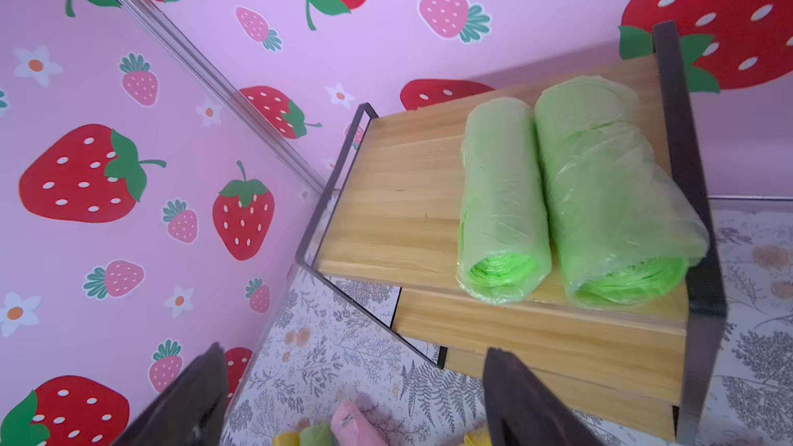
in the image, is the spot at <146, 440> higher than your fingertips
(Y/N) N
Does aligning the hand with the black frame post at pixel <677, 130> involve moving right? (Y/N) Y
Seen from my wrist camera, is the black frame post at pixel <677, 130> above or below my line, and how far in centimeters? up 1.9
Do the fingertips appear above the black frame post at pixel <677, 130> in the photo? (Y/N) N
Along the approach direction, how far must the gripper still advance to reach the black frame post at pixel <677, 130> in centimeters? 13.6
